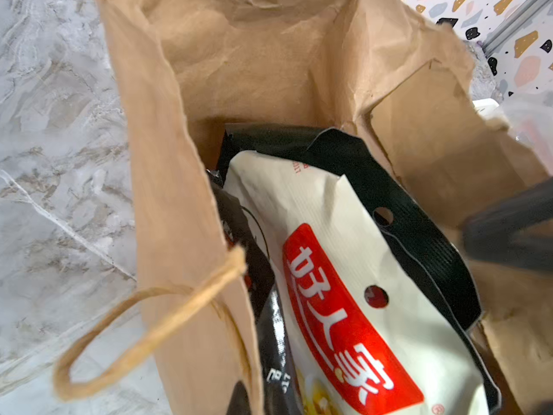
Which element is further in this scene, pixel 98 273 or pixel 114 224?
pixel 114 224

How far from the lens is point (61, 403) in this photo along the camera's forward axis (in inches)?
9.48

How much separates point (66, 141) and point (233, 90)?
271 millimetres

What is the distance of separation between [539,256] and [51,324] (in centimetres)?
35.4

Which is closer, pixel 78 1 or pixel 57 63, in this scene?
pixel 57 63

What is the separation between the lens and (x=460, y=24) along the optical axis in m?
0.762

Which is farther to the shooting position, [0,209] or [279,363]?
[0,209]

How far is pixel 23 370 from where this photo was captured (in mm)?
239

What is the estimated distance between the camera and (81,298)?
275mm

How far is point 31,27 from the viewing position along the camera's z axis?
13.94 inches

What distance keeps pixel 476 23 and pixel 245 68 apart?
0.873m

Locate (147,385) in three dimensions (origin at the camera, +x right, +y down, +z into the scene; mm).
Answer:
(-129, 166, 269)

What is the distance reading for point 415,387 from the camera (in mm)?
103

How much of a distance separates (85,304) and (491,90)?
88.6 cm

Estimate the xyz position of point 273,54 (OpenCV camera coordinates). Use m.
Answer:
(-0.002, -0.072, 0.152)

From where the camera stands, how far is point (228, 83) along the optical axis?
15.5 cm

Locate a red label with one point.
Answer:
[344,320]

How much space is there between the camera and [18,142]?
304mm
